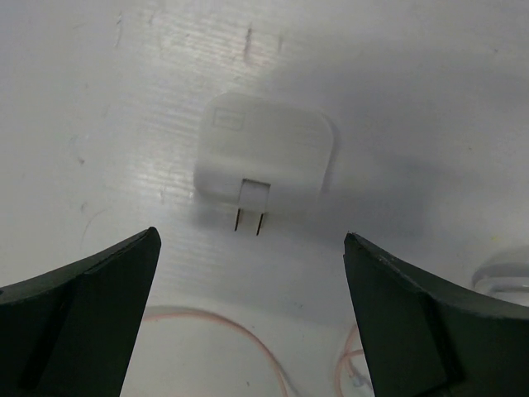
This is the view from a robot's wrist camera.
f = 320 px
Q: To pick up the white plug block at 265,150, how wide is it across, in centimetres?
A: 6.4 centimetres.
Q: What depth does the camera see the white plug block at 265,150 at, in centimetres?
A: 15.9 centimetres.
